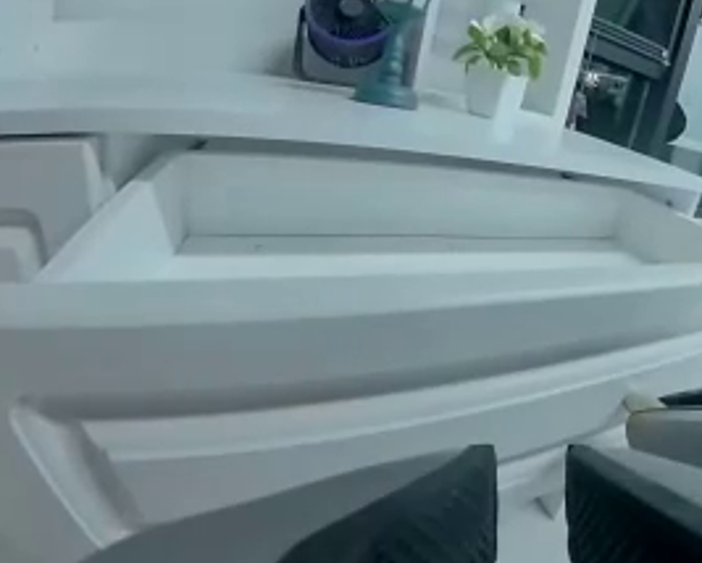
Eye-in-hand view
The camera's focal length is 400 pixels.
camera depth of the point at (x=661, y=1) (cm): 105.1
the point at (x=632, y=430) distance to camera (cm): 14.8
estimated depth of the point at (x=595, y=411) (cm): 15.6
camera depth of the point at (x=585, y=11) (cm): 52.8
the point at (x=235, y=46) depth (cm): 80.4
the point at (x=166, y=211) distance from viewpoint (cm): 31.8
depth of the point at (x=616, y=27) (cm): 106.4
